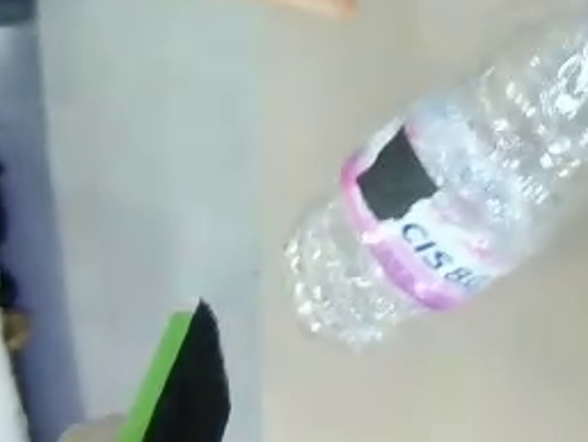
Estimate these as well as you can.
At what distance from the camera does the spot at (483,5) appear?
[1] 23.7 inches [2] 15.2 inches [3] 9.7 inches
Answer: 3
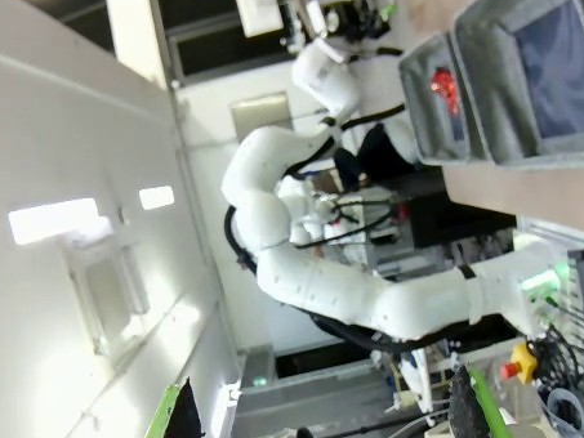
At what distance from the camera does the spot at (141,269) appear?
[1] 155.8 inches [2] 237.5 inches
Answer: 1
